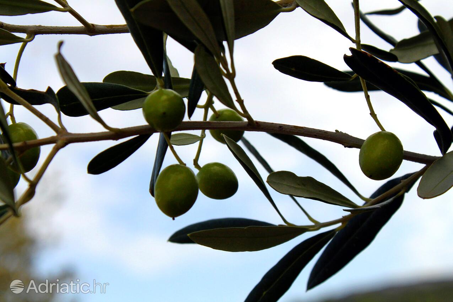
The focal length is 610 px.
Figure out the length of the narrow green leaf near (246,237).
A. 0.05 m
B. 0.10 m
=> A.
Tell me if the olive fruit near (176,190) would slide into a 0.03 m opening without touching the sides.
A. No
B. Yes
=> B.
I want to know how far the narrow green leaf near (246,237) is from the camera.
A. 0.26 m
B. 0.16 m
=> A.
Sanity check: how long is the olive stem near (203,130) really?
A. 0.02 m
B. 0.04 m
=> B.
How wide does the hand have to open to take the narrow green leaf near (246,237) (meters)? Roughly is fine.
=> 0.01 m.
